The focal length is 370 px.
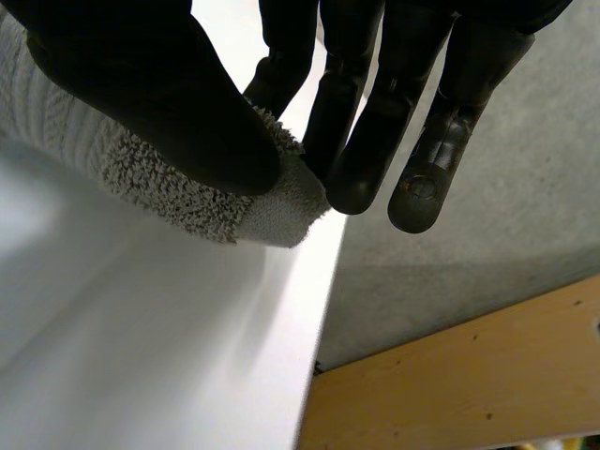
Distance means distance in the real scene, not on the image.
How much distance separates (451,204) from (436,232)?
7.2 cm

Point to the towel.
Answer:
(177, 198)

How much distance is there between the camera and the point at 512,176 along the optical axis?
65.1 cm

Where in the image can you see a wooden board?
[450,395]

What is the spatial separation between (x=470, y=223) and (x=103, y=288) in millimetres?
707

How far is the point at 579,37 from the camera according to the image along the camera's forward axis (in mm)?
512

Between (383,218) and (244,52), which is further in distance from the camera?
(383,218)

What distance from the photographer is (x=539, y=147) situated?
2.004ft

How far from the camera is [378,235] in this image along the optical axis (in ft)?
2.633

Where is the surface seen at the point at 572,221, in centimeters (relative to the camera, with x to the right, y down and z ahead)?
(50.2, 0.0, 66.6)

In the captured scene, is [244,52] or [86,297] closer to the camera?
[86,297]

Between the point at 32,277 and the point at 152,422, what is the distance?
7.6 centimetres

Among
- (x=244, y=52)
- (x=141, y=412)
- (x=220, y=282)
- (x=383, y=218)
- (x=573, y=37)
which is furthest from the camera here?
(x=383, y=218)

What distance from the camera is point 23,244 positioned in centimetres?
14.6

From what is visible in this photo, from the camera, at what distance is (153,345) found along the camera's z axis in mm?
167

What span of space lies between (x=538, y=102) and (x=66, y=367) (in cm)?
68.2

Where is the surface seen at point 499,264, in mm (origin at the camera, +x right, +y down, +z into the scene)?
(419, 89, 759)

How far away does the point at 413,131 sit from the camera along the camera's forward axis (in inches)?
26.05

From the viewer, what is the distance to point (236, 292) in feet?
0.710
